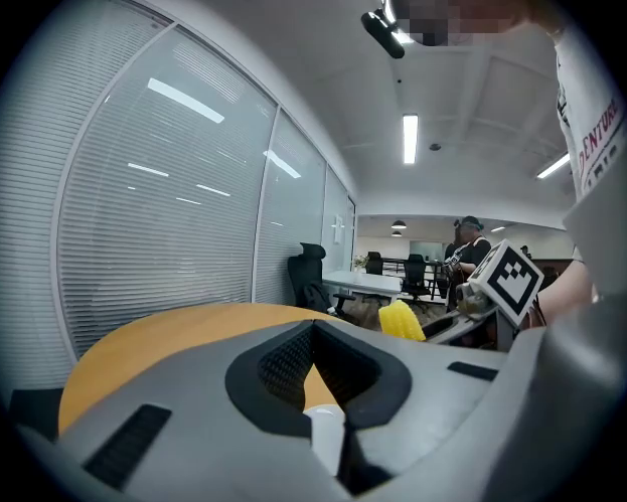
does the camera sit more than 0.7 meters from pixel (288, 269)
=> yes
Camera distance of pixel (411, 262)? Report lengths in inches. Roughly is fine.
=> 120 inches
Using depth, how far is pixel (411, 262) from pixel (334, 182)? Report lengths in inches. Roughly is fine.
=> 94 inches
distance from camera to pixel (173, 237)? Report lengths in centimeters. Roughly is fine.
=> 58 centimeters
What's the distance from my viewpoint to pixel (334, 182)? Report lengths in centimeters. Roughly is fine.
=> 239 centimeters
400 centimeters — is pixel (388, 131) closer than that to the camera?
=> yes
